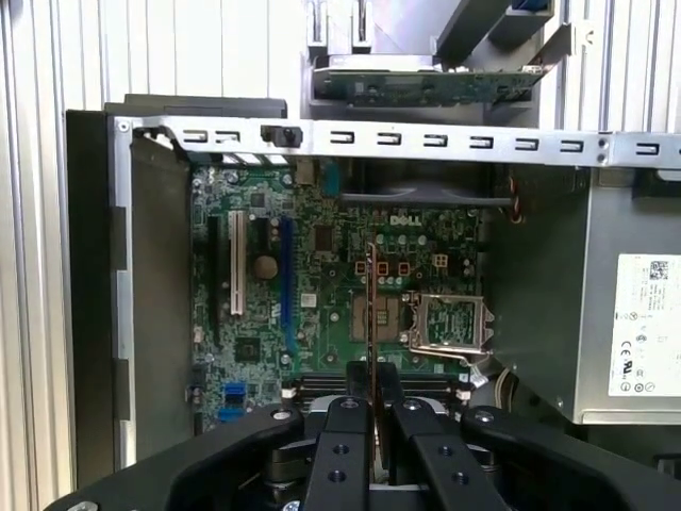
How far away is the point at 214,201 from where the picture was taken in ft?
1.17

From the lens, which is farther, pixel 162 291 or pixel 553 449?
pixel 162 291

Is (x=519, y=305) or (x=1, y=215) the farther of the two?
(x=1, y=215)

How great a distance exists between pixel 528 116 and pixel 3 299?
48.9cm

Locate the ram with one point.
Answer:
(371, 309)

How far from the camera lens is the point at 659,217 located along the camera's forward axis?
8.64 inches

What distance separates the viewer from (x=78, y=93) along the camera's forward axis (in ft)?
1.16

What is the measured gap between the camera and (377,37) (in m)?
0.35

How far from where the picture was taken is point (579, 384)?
22.8 centimetres

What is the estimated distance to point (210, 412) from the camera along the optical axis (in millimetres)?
372

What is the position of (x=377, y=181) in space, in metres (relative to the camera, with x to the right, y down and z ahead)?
(0.019, -0.041, 0.220)

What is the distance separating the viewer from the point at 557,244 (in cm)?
25.0

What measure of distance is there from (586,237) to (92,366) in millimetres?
263

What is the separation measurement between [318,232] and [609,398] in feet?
0.77

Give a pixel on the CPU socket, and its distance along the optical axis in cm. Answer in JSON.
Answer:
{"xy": [449, 323], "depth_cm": 36.9}

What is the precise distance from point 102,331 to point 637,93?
0.45 meters

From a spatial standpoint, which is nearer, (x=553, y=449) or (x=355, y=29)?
(x=553, y=449)

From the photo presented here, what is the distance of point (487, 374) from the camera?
37.9 cm

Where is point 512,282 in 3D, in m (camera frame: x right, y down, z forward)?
(0.128, 0.017, 0.314)
